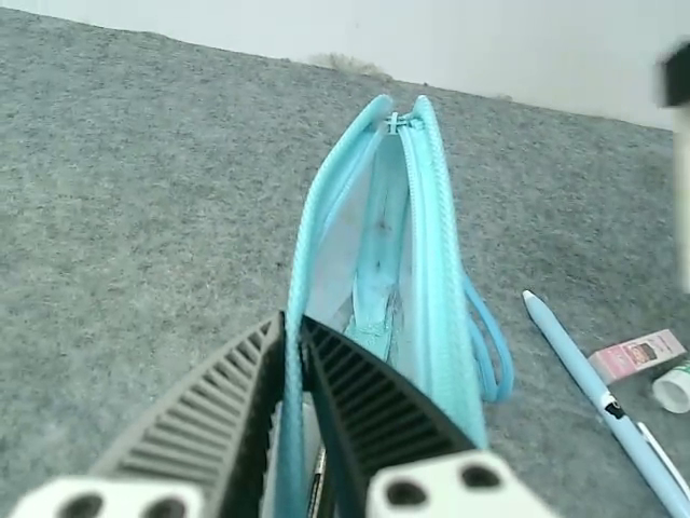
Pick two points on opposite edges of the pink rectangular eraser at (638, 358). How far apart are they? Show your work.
Actual size: about 2.2 cm
Opposite edges: (631, 340), (642, 369)
Size in the image = sqrt((642 - 631)^2 + (369 - 340)^2) = 31 px
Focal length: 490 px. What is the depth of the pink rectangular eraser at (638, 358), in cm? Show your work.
Distance from the camera = focal length * actual size / size in the image = 490 * 2.2 / 31 = 34.8 cm
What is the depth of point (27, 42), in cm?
49.7
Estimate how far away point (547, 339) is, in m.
0.366
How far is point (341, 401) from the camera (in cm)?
9.9
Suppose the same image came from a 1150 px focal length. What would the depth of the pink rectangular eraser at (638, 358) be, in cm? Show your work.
Distance from the camera = focal length * actual size / size in the image = 1150 * 2.2 / 31 = 81.6 cm
